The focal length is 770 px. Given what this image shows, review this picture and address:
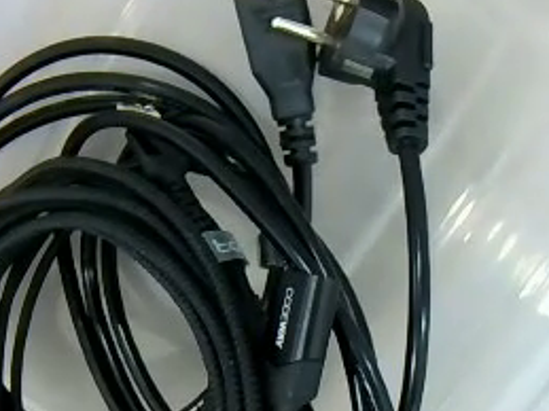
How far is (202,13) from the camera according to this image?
0.895ft

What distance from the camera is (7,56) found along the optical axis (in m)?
0.268

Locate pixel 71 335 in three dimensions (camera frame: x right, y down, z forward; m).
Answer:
(-0.082, 0.050, 0.296)

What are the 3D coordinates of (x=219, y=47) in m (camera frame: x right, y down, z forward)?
(-0.020, -0.057, 0.275)

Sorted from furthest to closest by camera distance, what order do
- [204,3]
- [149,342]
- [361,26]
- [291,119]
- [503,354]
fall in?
[149,342], [204,3], [291,119], [361,26], [503,354]

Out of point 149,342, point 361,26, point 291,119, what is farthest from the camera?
point 149,342

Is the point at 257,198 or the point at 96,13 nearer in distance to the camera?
the point at 257,198

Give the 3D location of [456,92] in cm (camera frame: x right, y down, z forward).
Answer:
(6.5, -4.2, 27.1)

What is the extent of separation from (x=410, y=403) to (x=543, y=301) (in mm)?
47

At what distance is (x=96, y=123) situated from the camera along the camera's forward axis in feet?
0.818

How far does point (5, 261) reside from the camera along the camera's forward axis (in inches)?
9.14

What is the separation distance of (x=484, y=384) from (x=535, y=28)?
13.7cm

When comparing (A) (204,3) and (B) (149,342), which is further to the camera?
(B) (149,342)

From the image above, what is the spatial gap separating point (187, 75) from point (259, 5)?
1.41 inches

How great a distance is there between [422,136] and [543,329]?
2.63 inches

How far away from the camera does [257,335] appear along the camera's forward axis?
205 mm

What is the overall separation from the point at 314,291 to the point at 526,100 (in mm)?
123

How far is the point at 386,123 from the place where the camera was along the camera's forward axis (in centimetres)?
22.3

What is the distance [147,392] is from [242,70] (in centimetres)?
11.8

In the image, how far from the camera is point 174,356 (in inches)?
11.60

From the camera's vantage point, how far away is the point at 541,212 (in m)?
0.259

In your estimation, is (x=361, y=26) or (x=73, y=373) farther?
(x=73, y=373)

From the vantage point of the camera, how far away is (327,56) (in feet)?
0.775
